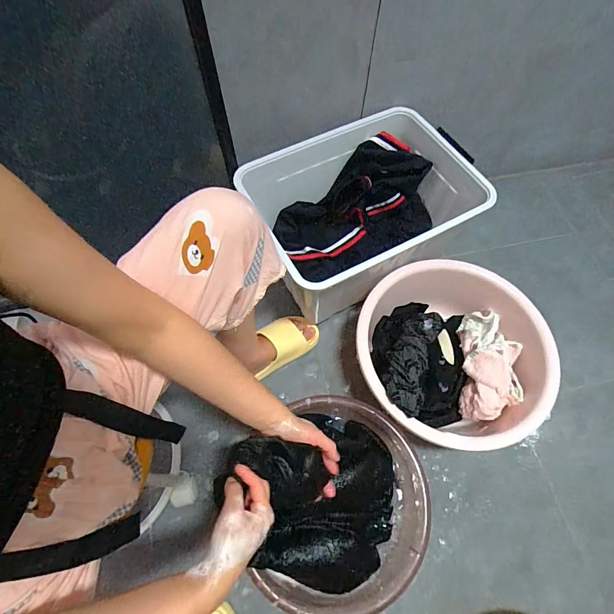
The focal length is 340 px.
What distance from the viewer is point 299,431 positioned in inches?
19.51

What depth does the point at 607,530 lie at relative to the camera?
66.4 cm

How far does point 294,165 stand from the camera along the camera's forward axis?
2.405ft

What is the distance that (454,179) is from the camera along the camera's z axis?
0.739 metres

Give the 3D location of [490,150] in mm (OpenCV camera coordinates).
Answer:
(547, -466, 1021)

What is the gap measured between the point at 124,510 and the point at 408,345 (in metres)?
0.541

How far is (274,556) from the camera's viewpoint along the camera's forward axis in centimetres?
54.7

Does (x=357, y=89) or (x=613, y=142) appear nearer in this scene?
(x=357, y=89)

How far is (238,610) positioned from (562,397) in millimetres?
808

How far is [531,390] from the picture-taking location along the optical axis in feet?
2.337

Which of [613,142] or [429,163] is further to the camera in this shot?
[613,142]

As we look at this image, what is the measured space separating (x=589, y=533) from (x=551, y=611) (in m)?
0.161

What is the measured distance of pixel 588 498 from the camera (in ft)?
2.266

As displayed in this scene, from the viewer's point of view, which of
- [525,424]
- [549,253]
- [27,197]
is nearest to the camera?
[27,197]

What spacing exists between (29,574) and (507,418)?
794mm

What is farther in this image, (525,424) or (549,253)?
(549,253)

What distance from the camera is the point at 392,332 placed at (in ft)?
2.493

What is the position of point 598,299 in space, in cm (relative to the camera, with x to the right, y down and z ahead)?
(77.4, -2.1, 90.9)

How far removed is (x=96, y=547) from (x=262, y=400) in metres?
0.261

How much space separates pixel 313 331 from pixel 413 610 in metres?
0.556

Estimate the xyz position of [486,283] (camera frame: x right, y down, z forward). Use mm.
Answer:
(382, -50, 728)

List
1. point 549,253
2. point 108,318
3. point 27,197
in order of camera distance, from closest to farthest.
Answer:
point 27,197 < point 108,318 < point 549,253

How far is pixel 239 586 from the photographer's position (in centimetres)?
62.6
